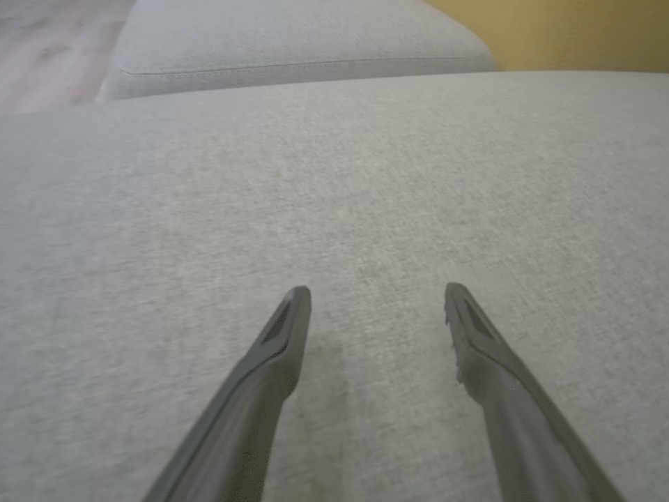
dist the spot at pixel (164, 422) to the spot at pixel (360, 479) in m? 0.054
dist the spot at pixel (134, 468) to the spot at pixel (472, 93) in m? 0.288
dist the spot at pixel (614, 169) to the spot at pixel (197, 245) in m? 0.216
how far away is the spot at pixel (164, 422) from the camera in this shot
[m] 0.093
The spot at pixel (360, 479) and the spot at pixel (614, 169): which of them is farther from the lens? spot at pixel (614, 169)
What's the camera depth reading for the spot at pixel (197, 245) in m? 0.138
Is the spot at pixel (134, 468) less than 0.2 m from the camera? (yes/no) yes
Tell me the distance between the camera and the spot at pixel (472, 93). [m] 0.254
